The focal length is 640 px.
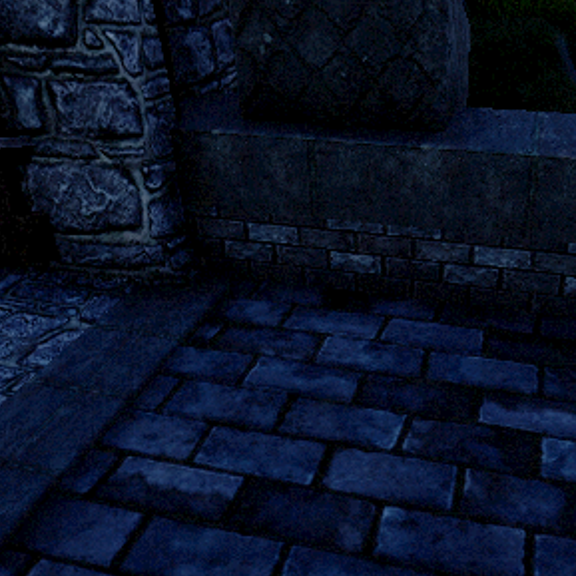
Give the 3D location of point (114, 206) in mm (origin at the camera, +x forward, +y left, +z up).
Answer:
(4260, 1065, 539)

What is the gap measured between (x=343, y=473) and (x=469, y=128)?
2.23 meters

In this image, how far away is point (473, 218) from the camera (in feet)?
12.2

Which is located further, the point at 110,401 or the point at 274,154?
the point at 274,154

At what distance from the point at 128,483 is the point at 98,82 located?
223 cm

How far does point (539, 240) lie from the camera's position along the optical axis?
363 centimetres

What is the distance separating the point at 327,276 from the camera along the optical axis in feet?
14.2

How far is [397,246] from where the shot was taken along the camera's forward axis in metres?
4.01

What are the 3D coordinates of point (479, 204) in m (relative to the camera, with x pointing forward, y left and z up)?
(3.65, -1.15, 0.51)

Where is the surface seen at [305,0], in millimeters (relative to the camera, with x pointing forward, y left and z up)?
(3711, -119, 1716)

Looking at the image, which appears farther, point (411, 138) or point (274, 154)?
point (274, 154)

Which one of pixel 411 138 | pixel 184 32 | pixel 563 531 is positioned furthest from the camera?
pixel 184 32

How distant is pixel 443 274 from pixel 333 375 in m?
1.03

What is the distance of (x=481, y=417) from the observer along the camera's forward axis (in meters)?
3.16

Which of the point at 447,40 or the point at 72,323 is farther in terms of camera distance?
the point at 72,323

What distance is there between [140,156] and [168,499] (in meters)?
2.07

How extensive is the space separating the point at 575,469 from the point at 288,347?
1.73 m

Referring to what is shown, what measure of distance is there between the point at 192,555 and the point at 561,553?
1460mm

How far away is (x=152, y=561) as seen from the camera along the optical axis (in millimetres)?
2708

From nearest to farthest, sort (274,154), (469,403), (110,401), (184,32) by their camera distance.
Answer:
(469,403) → (110,401) → (274,154) → (184,32)

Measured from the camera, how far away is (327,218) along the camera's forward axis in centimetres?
409

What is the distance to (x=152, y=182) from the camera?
415cm

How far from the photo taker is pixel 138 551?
2.76 m
